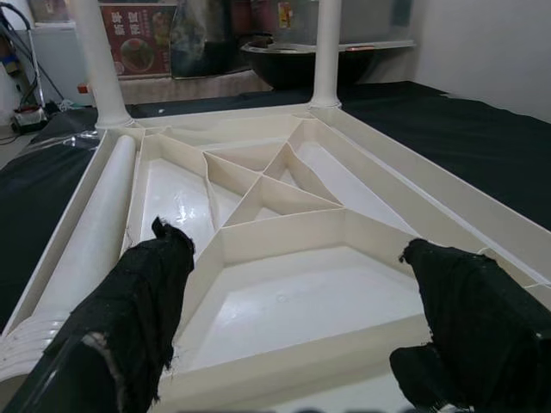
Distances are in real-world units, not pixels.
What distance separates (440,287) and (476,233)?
0.196 metres

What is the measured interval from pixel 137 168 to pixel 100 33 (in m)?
0.178

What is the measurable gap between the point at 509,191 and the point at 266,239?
266 millimetres

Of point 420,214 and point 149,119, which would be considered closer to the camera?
point 420,214

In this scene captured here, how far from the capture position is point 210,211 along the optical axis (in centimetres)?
32.9

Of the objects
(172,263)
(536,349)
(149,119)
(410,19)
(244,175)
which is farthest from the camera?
(410,19)

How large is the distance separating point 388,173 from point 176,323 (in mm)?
295

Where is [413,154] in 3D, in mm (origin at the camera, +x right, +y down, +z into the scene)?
(138, -55, 365)

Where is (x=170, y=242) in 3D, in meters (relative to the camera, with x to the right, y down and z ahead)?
(-0.028, 0.009, 0.091)

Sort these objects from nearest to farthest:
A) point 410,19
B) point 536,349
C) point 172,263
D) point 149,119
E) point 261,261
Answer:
point 536,349 → point 172,263 → point 261,261 → point 149,119 → point 410,19

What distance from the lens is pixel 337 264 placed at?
26.0 centimetres

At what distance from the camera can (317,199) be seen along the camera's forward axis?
29.2 centimetres

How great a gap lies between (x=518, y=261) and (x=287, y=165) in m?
0.241

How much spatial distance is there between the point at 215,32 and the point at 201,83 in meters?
0.147

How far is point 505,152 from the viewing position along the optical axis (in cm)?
46.0

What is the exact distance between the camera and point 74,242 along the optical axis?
252 mm

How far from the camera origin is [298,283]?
242mm

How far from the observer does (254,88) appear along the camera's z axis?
1063 millimetres

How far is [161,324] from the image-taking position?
0.079m

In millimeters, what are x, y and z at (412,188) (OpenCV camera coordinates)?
(118, -17, 316)

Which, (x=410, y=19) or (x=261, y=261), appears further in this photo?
(x=410, y=19)

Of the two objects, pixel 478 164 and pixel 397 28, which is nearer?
pixel 478 164

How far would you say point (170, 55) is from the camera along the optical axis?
986mm
